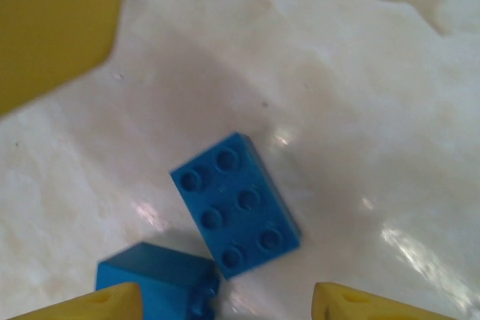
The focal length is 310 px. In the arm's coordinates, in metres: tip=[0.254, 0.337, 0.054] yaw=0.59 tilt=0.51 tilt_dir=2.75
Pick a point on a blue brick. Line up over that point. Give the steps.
Blue brick: at (247, 226)
Where the gripper would land: (245, 274)
Gap right in the picture ≈ 0.001 m
Gap up in the picture ≈ 0.017 m
Picture right, in the arm's axes = (cos(yaw), sin(yaw)) = (cos(0.59), sin(0.59)) = (0.831, 0.556)
Picture up, in the arm's axes = (-sin(yaw), cos(yaw)) = (-0.556, 0.831)
Move = gap right × picture right + gap up × picture up = 0.001 × (0.831, 0.556) + 0.017 × (-0.556, 0.831) = (-0.009, 0.015) m
Target = tip + move = (0.254, 0.337) + (-0.009, 0.015) = (0.245, 0.352) m
Length of the move = √((-0.009)² + 0.015²) = 0.017 m
Already lined up (within 0.02 m)? 0.017 < 0.02, so yes
